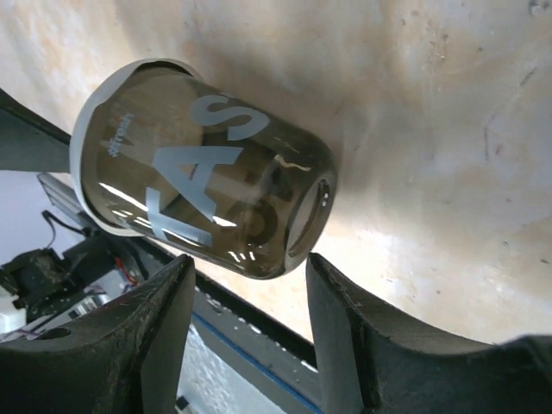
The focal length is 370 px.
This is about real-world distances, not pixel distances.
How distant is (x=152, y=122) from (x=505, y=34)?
11.8 cm

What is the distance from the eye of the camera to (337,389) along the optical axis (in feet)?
0.303

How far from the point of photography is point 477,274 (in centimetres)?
15.1

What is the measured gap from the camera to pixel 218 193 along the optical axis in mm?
132

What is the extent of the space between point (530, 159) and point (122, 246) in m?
0.487

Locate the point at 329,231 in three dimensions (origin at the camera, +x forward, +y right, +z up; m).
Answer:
(0.201, 0.028, -0.013)

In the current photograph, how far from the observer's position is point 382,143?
15.0 centimetres

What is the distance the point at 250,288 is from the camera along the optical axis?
308mm

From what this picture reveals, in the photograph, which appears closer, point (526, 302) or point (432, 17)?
point (432, 17)

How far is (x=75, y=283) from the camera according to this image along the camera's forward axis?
1.654 ft

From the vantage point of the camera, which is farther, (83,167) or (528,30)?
(83,167)

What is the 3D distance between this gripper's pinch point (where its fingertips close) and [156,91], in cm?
7.8

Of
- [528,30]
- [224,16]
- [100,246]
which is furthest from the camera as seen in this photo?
[100,246]

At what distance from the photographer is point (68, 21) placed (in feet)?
0.936

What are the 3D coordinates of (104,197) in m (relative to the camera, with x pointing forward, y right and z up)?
(0.151, -0.071, 0.004)

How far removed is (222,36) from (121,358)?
0.159 m

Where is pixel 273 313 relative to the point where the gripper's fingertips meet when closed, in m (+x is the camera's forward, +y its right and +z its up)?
(0.153, 0.008, -0.065)

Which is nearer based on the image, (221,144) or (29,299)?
(221,144)

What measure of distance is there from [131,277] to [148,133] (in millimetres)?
452

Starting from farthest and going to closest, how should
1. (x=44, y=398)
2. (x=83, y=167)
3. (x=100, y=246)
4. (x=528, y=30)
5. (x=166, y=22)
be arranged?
(x=100, y=246) → (x=166, y=22) → (x=83, y=167) → (x=528, y=30) → (x=44, y=398)

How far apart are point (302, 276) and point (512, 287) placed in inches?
4.85

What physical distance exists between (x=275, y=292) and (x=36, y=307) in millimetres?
358

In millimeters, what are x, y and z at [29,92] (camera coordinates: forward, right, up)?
(470, -322, 149)

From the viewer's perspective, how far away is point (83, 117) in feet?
0.485

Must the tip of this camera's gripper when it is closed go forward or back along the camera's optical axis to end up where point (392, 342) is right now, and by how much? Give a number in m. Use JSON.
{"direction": "back", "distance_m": 0.084}

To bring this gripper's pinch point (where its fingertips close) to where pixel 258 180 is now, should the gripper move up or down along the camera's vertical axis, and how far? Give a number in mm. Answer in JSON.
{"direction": "up", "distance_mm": 31}

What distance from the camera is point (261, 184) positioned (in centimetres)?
13.1
